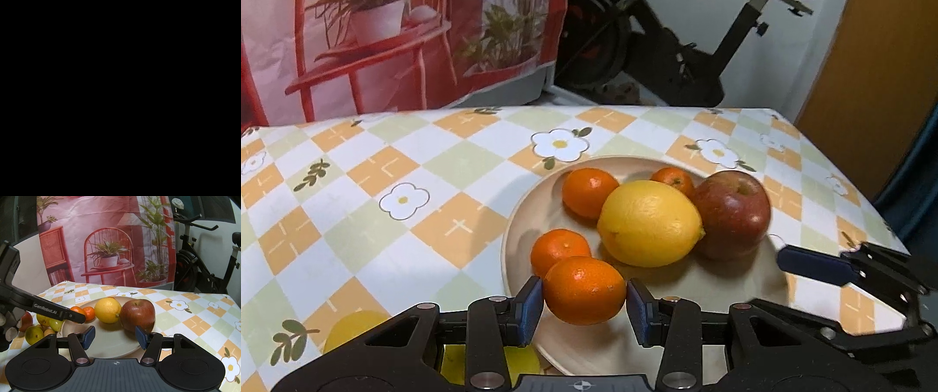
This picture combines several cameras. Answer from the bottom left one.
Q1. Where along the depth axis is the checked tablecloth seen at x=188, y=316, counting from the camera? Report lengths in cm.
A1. 22.7

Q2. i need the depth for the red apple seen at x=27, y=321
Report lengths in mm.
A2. 239

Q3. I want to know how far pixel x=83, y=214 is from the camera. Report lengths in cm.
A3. 64.6

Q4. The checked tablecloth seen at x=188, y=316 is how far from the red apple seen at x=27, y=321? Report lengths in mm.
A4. 422

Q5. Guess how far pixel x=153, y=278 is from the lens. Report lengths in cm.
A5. 106.2

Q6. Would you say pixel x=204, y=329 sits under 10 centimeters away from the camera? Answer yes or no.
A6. no

